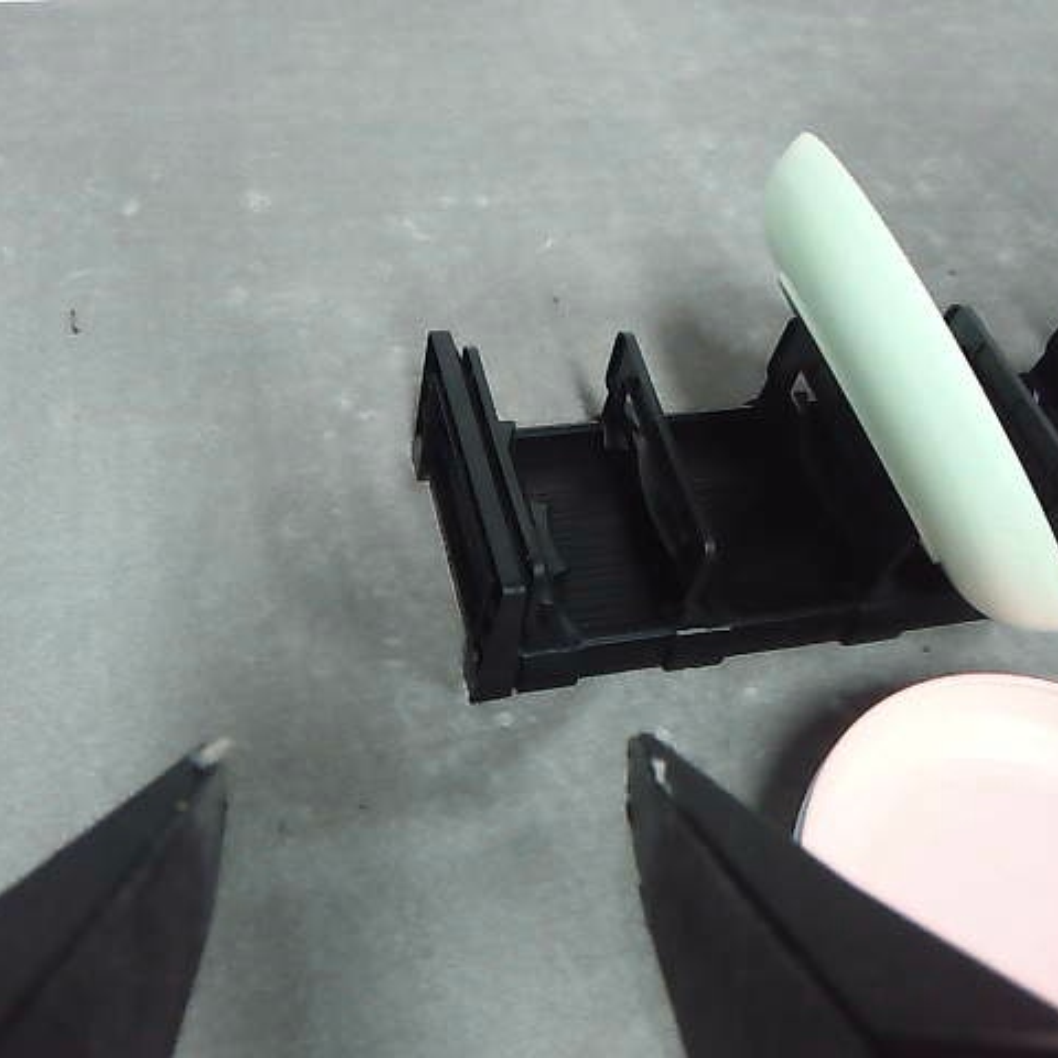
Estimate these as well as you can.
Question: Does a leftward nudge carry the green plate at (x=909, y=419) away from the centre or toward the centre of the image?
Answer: Toward the centre.

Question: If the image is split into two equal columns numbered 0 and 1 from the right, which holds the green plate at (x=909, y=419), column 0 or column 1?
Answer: Column 0.

